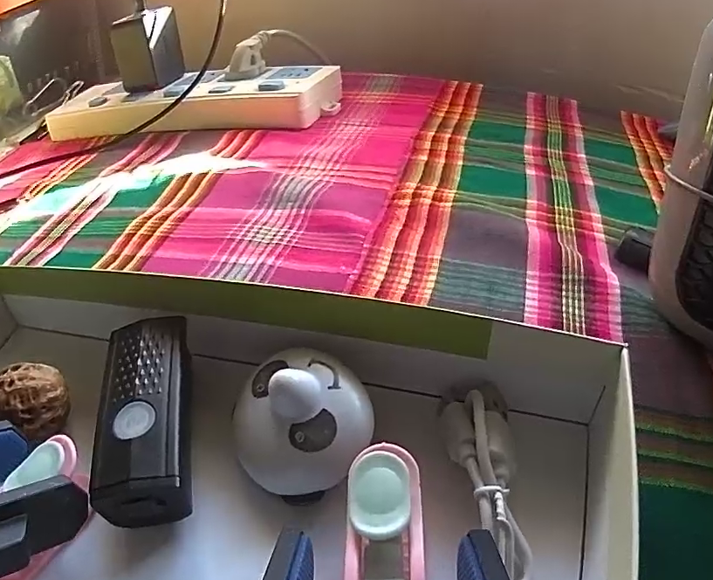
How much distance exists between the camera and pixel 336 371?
145 mm

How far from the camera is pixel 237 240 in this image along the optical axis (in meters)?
0.24

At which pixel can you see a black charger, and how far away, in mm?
(147, 49), 370 mm

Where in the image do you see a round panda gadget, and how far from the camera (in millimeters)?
[302,424], 135 millimeters

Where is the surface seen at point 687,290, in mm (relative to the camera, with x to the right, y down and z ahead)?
(116, -5, 166)

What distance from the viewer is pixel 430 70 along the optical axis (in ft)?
1.61

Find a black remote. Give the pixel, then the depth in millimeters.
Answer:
[142,428], 134 millimeters

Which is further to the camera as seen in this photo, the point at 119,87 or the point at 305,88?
the point at 119,87

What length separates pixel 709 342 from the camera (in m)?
0.17

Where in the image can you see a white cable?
(490, 472)

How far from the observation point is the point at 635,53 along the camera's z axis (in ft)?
1.33

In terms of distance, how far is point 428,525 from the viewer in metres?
0.13

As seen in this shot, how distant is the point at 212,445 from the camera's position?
154 millimetres

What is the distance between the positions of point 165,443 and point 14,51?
1.783 feet

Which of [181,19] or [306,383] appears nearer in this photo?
[306,383]

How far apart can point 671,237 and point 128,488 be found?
189 mm

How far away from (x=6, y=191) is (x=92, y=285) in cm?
25.3

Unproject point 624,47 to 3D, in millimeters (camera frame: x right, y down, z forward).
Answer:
(231, -232, 408)

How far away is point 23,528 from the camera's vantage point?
10.0 cm

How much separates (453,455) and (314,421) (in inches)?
1.53

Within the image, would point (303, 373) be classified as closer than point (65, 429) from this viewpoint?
Yes
